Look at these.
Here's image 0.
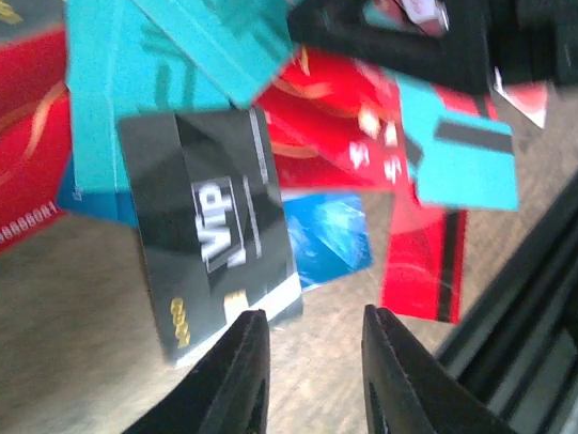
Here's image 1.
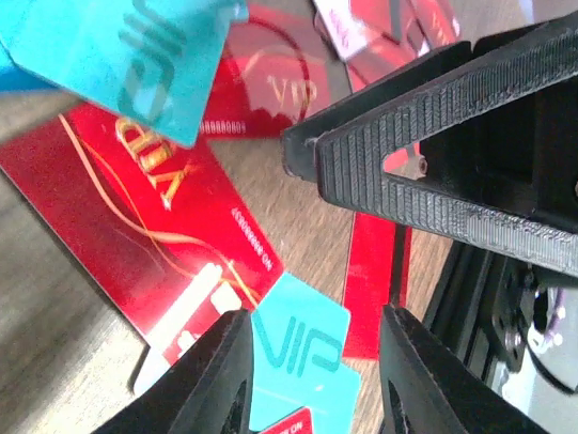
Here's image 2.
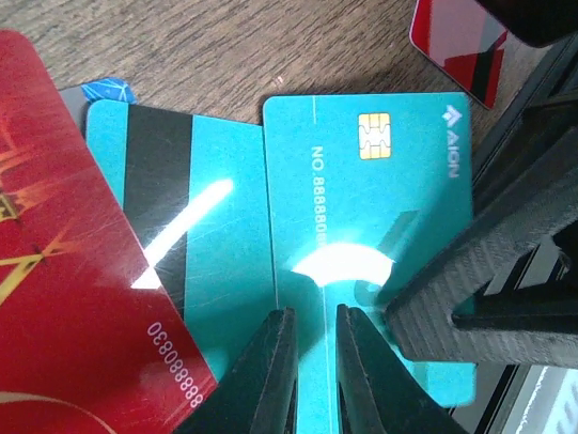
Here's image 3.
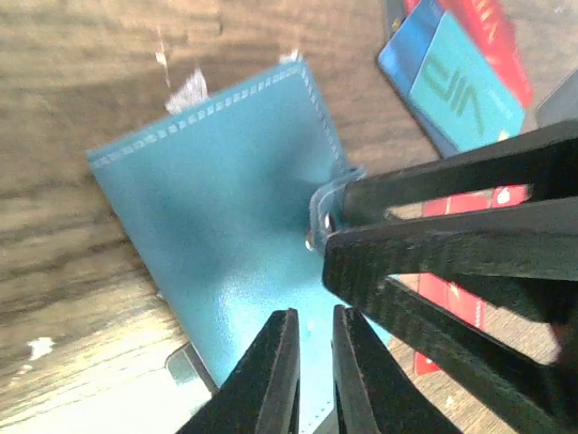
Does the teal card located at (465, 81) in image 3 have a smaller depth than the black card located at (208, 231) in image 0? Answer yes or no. no
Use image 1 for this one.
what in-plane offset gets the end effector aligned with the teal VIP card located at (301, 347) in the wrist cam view 6 millimetres to the left / 57 millimetres down
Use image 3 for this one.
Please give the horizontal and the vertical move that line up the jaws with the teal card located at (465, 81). 76 millimetres to the right / 28 millimetres up
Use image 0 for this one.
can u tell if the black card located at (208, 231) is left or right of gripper left
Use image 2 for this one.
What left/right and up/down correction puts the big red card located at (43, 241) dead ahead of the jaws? 43 millimetres to the left / 35 millimetres up
